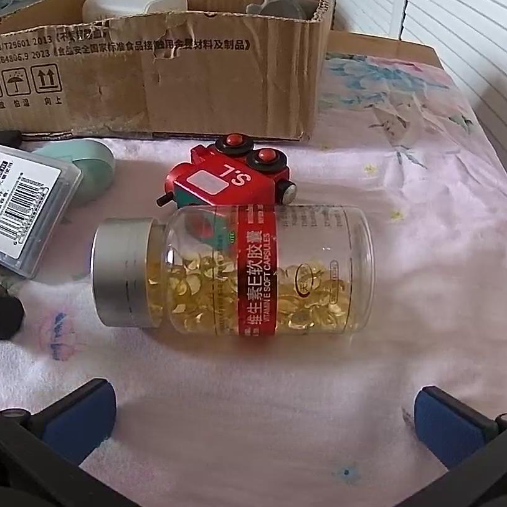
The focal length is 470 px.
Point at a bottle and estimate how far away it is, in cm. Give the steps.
Location: (253, 270)
Opposite edges: (91, 270), (373, 270)
Apparent size = 373 − 91 = 282 px
Real size ≈ 9.2 cm
Depth = focal length × real size ÷ apparent size = 470 × 9.2 ÷ 282 = 15.3 cm
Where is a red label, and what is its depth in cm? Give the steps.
Location: (256, 222)
Opposite edges: (256, 205), (256, 335)
Apparent size = 335 − 205 = 130 px
Real size ≈ 4.3 cm
Depth = focal length × real size ÷ apparent size = 470 × 4.3 ÷ 130 = 15.5 cm
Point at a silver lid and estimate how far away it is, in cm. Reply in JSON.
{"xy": [118, 267], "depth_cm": 14.5}
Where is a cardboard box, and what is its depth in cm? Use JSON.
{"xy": [205, 70], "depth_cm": 23.6}
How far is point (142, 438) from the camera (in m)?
0.14
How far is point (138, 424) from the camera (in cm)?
14.6
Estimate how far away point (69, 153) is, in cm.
22.3
